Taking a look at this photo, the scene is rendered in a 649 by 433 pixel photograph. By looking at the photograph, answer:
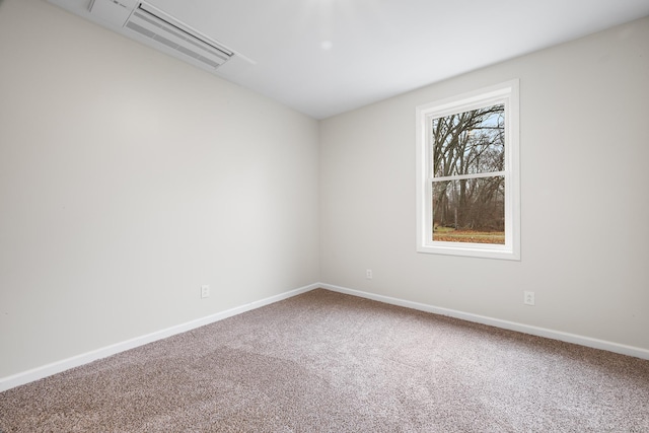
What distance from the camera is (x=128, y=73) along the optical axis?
233 centimetres

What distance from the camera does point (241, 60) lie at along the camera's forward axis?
265 cm

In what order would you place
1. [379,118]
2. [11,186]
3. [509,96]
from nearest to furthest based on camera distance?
[11,186]
[509,96]
[379,118]

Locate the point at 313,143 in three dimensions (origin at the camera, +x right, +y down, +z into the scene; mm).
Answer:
(-158, -1084, 4176)

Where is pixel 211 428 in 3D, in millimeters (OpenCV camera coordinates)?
(-583, 1092, 1449)

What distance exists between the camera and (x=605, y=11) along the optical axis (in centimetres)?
203

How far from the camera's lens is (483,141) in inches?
120

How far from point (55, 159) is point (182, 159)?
2.93 ft

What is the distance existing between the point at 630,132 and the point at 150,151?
12.7 ft

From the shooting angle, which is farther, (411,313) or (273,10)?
(411,313)

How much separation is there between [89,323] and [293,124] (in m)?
3.03

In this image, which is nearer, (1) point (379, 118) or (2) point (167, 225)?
(2) point (167, 225)

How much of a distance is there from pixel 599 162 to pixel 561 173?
25cm

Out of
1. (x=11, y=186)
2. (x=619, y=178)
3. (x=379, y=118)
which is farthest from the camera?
(x=379, y=118)

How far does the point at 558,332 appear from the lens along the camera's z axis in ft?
8.02

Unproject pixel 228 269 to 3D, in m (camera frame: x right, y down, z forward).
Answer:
(-1.05, 0.58, 3.07)

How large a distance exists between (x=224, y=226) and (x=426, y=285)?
235 centimetres

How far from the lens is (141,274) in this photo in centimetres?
240

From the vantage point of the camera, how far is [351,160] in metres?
3.87

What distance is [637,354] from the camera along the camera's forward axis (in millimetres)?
2133

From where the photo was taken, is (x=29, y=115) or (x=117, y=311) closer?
(x=29, y=115)

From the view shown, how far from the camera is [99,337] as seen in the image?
2168 millimetres

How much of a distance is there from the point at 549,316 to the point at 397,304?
1474 mm
